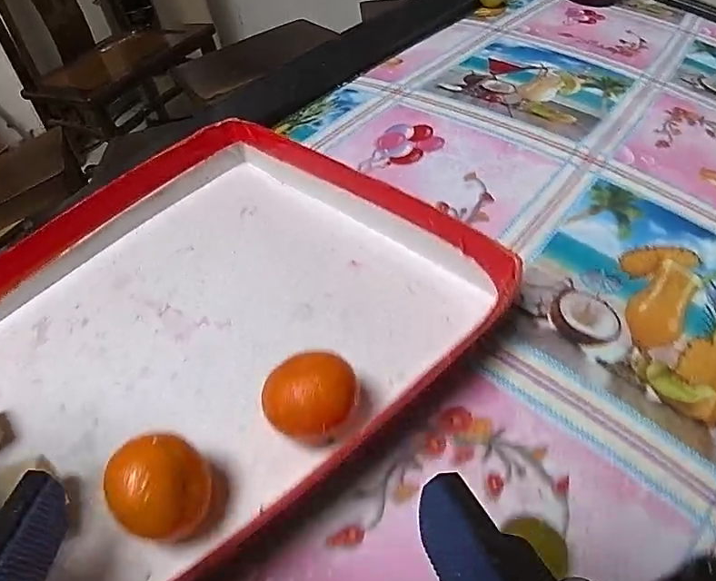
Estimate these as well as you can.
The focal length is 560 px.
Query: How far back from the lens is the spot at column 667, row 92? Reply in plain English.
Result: 364mm, roughly.
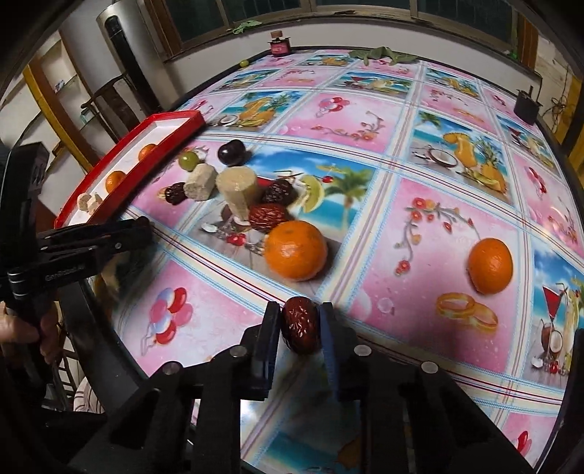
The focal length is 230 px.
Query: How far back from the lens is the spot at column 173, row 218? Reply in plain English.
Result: 195mm, roughly.
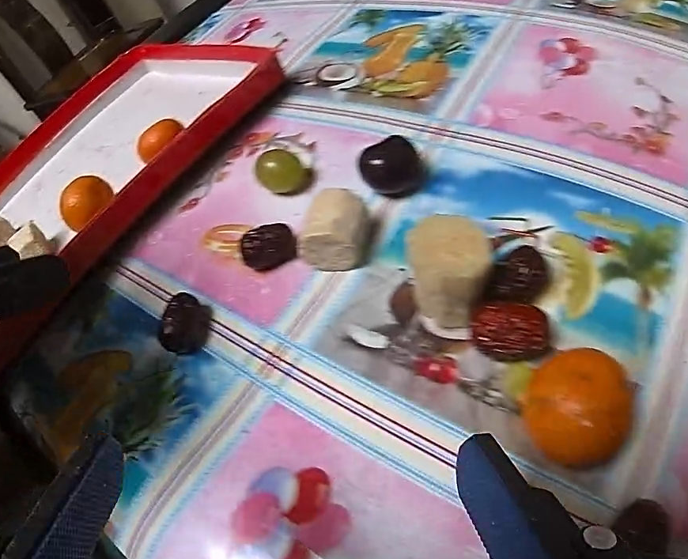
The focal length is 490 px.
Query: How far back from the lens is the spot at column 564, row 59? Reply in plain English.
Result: 266mm, roughly.
